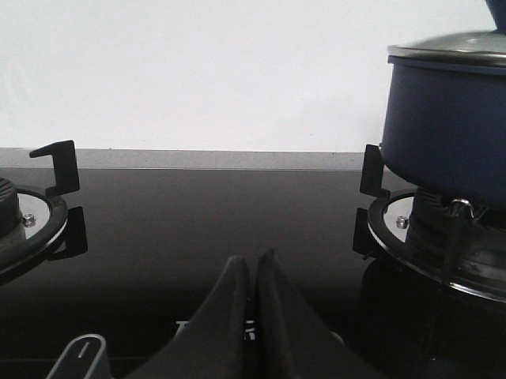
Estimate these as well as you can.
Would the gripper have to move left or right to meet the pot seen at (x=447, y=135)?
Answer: right
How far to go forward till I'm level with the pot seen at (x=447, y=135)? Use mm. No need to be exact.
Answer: 144
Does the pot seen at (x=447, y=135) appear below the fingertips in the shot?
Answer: no
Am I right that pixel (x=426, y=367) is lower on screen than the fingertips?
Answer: yes
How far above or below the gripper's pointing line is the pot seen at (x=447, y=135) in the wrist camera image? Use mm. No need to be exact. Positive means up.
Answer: 7
